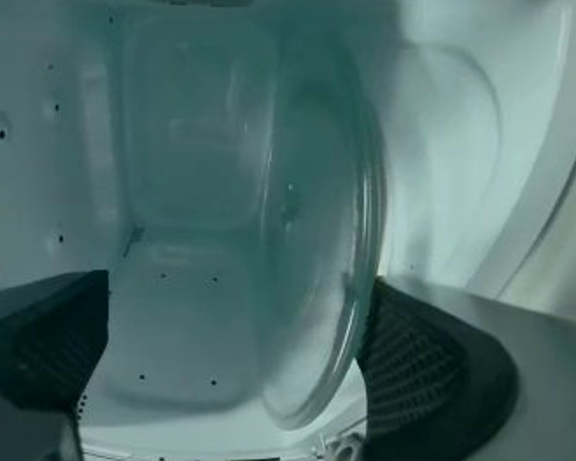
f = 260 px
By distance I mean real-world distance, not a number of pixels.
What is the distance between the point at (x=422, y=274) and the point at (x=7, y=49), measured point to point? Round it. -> 25 cm
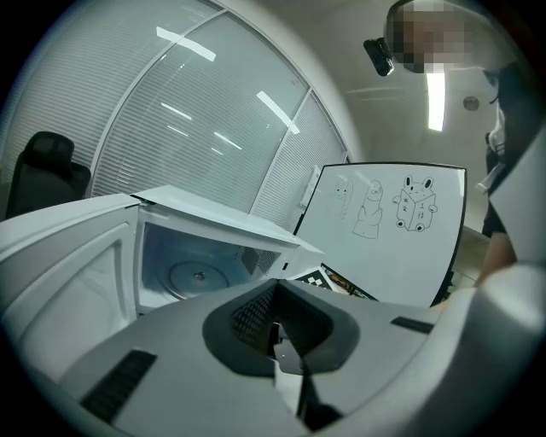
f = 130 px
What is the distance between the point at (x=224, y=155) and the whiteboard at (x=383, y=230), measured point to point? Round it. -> 113 cm
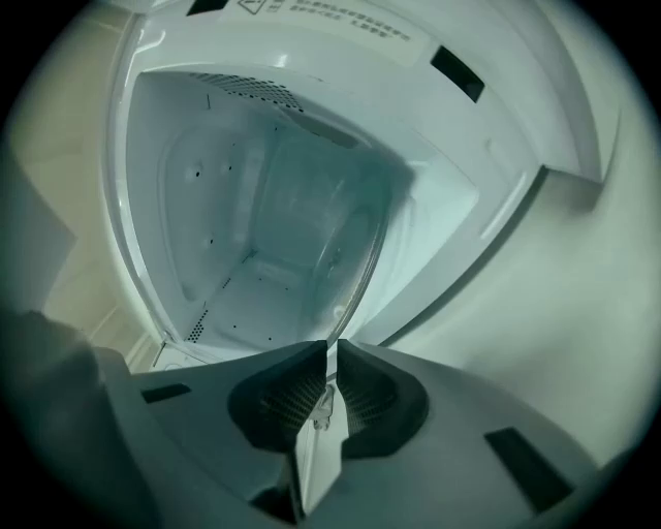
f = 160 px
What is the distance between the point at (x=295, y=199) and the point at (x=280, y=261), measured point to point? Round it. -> 16 cm
